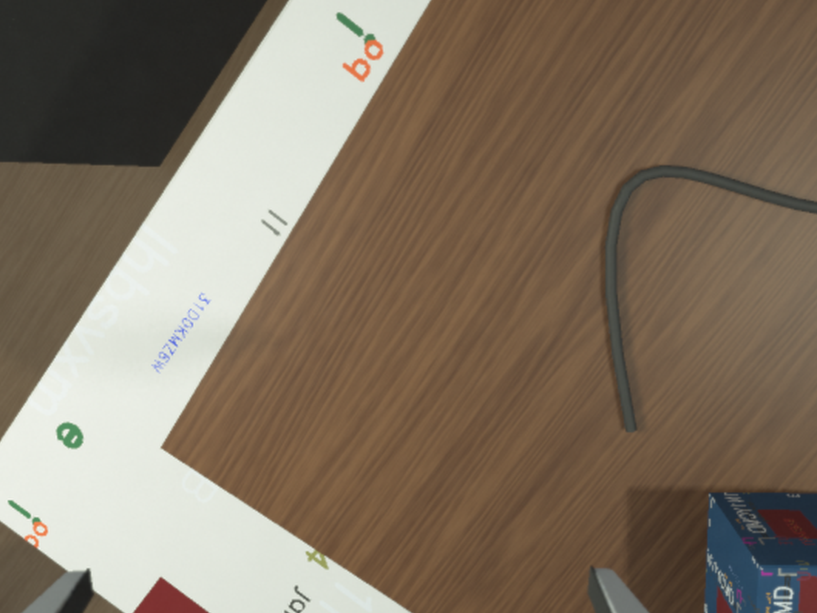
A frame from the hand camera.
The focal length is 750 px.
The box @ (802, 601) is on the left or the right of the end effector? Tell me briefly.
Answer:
Looks like right.
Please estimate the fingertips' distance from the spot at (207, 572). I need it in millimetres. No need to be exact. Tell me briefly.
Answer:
237 mm, roughly.
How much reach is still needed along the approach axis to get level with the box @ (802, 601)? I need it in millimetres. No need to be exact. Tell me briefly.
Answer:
90 mm more.
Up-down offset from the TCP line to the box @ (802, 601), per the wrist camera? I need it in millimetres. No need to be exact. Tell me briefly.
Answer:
The box @ (802, 601) is 78 mm down.
